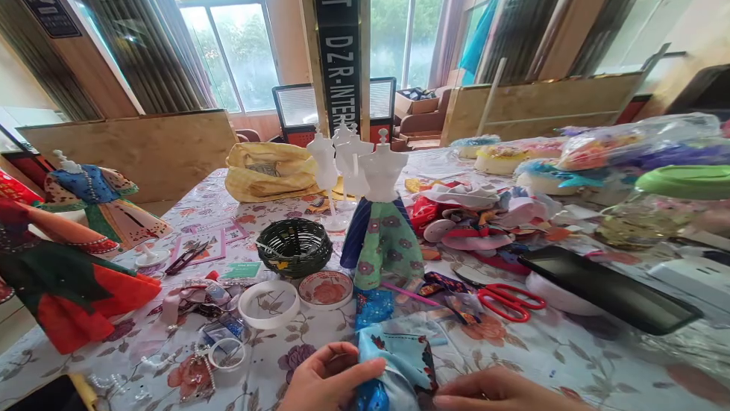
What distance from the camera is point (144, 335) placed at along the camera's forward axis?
0.249 meters

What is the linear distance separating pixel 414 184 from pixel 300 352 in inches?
24.91

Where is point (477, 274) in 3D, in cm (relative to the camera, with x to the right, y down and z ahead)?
(17.3, 14.5, 38.0)

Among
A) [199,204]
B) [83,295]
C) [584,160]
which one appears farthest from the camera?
[199,204]

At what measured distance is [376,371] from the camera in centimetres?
17.4

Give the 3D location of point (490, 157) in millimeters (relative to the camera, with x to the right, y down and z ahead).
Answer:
(376, -185, 831)

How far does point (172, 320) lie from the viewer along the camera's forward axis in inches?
10.75

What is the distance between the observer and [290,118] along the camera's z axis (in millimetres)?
2829

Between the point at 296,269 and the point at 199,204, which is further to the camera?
the point at 199,204

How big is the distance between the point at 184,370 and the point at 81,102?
121.51 inches

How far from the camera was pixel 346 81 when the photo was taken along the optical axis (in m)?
2.236

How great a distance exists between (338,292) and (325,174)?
0.890ft

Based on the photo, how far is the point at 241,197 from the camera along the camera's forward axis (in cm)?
67.0

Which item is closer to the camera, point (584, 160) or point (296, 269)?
point (296, 269)

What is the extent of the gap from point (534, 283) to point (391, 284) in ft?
0.625

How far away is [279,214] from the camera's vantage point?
23.96 inches

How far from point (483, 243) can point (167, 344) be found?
502mm

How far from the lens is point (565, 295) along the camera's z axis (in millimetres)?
311

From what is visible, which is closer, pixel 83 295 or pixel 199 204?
pixel 83 295

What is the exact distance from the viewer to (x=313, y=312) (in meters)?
0.297

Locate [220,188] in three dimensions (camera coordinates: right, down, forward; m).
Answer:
(-0.520, -0.085, 0.813)

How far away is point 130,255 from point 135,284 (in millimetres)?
225

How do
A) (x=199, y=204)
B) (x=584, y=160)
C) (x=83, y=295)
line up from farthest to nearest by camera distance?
(x=199, y=204), (x=584, y=160), (x=83, y=295)
